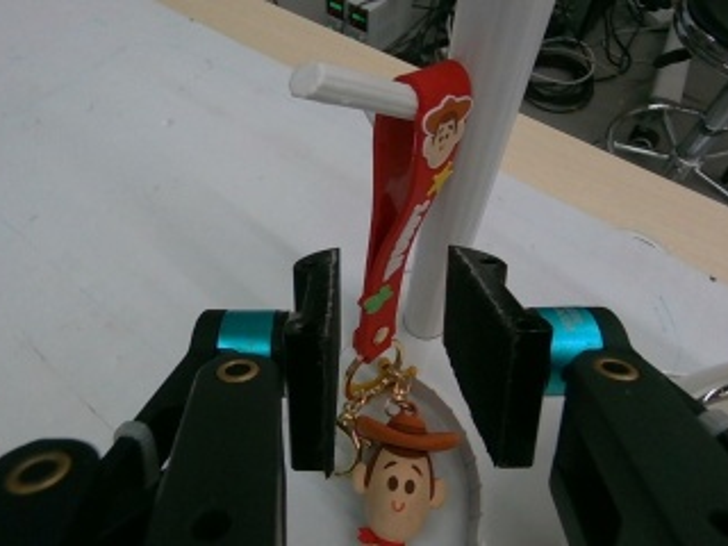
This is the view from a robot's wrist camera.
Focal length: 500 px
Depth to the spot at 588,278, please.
The depth is 26 centimetres.
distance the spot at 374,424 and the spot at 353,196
That's roughly 14 centimetres.
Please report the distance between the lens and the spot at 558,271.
Maybe 26 centimetres.
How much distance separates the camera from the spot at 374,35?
Maybe 136 centimetres.
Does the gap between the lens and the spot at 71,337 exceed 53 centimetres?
no
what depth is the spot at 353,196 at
Its depth is about 29 centimetres.
